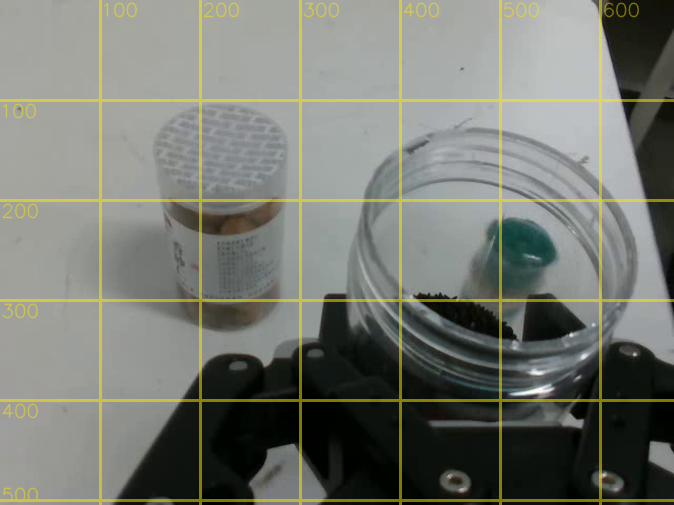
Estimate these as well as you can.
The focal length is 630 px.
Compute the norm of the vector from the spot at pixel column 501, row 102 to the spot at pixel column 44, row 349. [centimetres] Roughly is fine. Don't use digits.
forty-one centimetres
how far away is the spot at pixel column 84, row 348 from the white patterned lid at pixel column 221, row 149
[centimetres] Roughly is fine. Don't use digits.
fifteen centimetres
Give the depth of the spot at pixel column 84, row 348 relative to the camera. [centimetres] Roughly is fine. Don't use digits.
thirty-seven centimetres
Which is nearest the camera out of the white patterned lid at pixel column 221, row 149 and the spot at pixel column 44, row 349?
the white patterned lid at pixel column 221, row 149
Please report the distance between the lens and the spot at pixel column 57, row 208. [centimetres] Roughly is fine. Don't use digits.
forty-three centimetres
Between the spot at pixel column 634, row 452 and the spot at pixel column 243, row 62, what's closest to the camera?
the spot at pixel column 634, row 452
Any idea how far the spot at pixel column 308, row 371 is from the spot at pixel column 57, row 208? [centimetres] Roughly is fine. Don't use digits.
thirty-five centimetres
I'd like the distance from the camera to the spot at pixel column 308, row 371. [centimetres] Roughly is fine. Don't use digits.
fourteen centimetres
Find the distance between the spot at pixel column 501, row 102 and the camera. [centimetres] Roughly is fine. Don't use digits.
fifty-five centimetres
